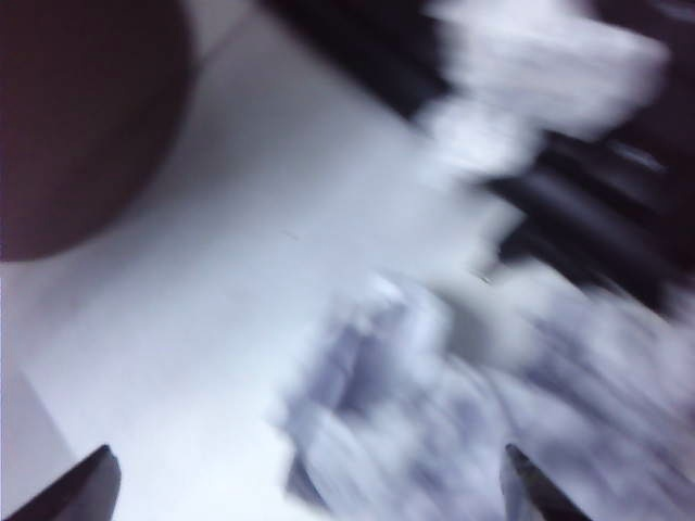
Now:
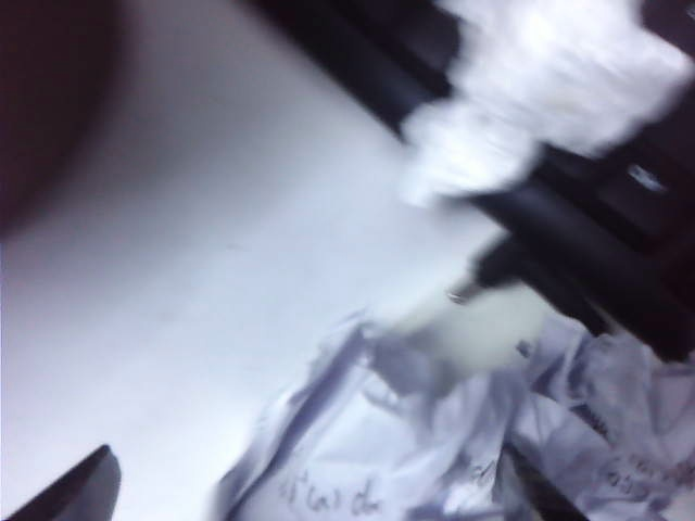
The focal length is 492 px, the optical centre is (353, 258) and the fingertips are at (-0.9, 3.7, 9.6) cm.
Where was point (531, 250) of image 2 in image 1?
[542, 228]
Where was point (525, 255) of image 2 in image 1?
[537, 233]
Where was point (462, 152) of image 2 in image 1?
[472, 142]
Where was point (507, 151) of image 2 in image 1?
[511, 138]
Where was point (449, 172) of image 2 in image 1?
[462, 159]
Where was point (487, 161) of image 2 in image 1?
[495, 149]
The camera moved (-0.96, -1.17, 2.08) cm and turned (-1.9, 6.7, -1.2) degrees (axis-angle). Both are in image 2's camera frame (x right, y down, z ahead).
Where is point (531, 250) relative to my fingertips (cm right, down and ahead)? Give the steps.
In image 1: (542, 228)
Lens distortion: small
With the camera's turn undone = (542, 228) rotated by (1.9, -6.7, 1.2) degrees = (480, 216)
Disparity in x = 480 - 531 = -51 px
Pixels from centre = 480 - 353 = 127 px
Depth = (focal length * move right - pixels from centre * move ahead) / disparity = (492 * (-0.96) - 127 * 2.08) / (-51) = (-472.32 - 264.16) / (-51) = -736.48 / (-51) = 14.4 cm
Right of the camera = (x - centre x) * depth / focal length = (531 - 353) * 14.4 / 492 = 5.2 cm
Down from the camera = (y - centre y) * depth / focal length = (250 - 258) * 14.4 / 492 = -0.2 cm
Offset = (right, down, depth) - fingertips = (5.2, -0.2, 14.4) - (-0.9, 3.7, 9.6) = (6.1, -3.9, 4.8) cm
Is that point where the fingertips would close? no
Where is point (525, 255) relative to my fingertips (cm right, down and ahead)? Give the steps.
In image 1: (537, 233)
Lens distortion: small
With the camera's turn undone = (537, 233) rotated by (1.9, -6.7, 1.2) degrees = (475, 221)
Disparity in x = 475 - 525 = -50 px
Pixels from centre = 475 - 353 = 122 px
Depth = (focal length * move right - pixels from centre * move ahead) / disparity = (492 * (-0.96) - 122 * 2.08) / (-50) = (-472.32 - 253.76) / (-50) = -726.08 / (-50) = 14.5 cm
Right of the camera = (x - centre x) * depth / focal length = (525 - 353) * 14.5 / 492 = 5.1 cm
Down from the camera = (y - centre y) * depth / focal length = (255 - 258) * 14.5 / 492 = -0.1 cm
Offset = (right, down, depth) - fingertips = (5.1, -0.1, 14.5) - (-0.9, 3.7, 9.6) = (6.0, -3.8, 4.9) cm
Is that point where the fingertips would close? no
